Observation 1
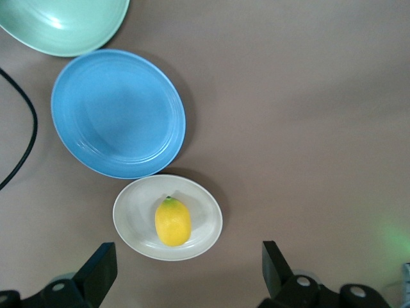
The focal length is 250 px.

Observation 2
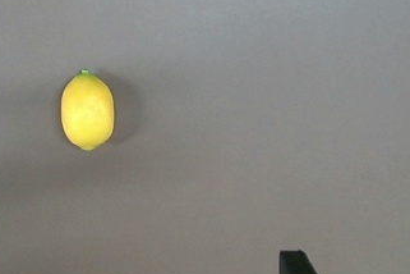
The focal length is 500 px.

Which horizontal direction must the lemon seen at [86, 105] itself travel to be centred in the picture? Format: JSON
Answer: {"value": "right"}
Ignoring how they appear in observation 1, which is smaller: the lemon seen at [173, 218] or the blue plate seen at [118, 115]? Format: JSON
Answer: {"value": "lemon"}
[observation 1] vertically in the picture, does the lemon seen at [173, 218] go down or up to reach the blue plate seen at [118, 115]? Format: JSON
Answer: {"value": "up"}
